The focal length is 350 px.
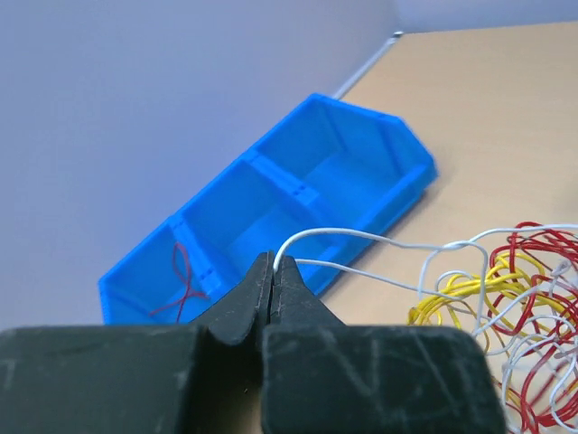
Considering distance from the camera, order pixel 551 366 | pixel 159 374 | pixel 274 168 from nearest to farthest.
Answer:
1. pixel 159 374
2. pixel 551 366
3. pixel 274 168

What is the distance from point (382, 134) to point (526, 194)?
0.612ft

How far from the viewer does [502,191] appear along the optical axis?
0.429 m

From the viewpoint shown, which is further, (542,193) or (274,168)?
(274,168)

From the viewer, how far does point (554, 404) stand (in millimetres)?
280

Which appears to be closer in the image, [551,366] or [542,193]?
[551,366]

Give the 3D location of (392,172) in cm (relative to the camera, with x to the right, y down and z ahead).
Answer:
(15.1, -7.5, 52.8)

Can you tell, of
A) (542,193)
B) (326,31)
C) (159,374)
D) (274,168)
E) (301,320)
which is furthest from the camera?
(326,31)

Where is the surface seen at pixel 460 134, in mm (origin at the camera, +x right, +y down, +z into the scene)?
(251, -131, 523)

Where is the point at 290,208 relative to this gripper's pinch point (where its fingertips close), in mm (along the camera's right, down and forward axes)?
(4, -37, 384)

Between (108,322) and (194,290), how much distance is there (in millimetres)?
147

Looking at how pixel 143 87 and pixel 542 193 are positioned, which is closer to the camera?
pixel 542 193

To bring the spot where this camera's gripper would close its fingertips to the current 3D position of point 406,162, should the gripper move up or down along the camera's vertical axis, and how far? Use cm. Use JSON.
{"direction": "up", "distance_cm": 9.7}

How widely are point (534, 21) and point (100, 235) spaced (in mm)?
833

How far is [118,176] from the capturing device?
1.886 feet

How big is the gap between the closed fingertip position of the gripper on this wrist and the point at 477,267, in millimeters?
318

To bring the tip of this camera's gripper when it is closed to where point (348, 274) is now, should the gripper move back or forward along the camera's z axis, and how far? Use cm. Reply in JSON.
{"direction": "forward", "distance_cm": 31.4}

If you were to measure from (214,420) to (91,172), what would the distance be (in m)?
0.594

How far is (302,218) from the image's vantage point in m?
0.509

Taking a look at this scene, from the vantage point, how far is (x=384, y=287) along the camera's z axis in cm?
42.5

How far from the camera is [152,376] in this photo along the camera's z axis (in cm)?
3.2

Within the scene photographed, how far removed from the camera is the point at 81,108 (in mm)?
512

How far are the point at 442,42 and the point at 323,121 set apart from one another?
0.329m

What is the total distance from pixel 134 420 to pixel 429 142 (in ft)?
1.899

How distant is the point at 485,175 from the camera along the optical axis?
455mm

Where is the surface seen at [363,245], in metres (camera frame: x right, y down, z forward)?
(0.090, 0.029, 0.445)

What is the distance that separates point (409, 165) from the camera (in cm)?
47.7
